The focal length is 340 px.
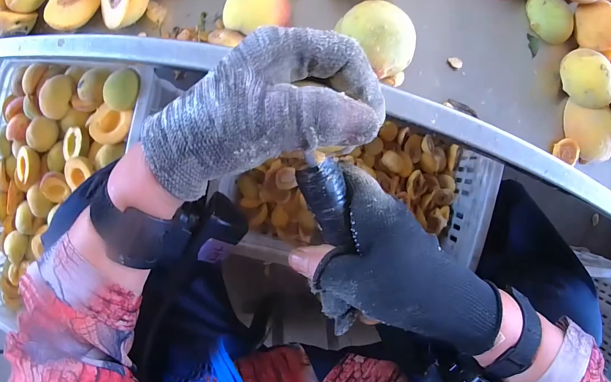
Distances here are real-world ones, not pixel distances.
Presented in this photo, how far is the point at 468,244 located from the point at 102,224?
0.423 metres

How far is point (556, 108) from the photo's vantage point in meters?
0.265

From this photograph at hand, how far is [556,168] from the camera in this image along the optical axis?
0.727 feet

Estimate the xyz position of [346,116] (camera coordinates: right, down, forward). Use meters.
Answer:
(0.017, -0.031, 0.142)

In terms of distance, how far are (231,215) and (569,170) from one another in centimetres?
26.8

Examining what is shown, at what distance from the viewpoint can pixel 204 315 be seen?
302 mm

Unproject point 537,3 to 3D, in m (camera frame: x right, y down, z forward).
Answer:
(0.223, -0.189, 0.237)

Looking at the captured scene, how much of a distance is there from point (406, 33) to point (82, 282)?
283 millimetres

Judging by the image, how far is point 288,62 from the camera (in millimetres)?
147

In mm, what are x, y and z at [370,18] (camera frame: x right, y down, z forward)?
(49, -130, 230)

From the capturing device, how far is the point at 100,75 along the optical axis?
15.78 inches

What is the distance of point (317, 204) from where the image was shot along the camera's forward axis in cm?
18.6

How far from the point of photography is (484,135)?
221 mm

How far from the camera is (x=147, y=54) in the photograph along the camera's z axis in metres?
0.223

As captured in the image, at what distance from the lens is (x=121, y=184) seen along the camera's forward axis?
0.157 m

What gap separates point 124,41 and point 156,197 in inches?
5.96
